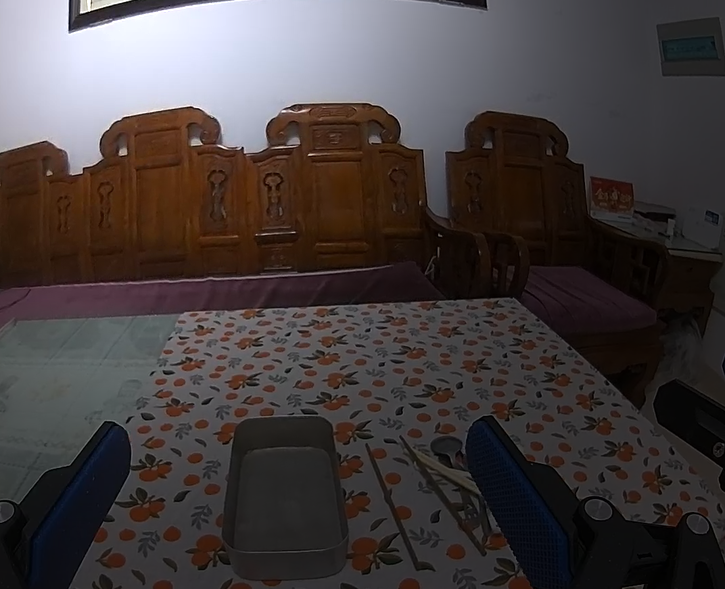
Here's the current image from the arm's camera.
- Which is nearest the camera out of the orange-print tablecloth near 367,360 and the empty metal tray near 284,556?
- The empty metal tray.
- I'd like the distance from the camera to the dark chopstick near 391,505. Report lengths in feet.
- About 1.4 ft.
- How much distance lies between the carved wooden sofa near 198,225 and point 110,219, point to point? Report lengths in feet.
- About 1.3 ft.
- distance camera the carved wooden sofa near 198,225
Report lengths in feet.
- About 4.9 ft.
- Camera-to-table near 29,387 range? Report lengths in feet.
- About 1.9 ft.
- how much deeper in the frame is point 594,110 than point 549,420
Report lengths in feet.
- About 3.5 ft.
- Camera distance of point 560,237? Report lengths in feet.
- About 5.6 ft.
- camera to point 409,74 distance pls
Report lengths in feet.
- About 5.0 ft.
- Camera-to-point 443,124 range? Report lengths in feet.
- About 5.3 ft.
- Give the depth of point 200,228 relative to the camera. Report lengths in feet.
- About 5.0 ft.
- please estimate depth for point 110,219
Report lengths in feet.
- About 4.7 ft.
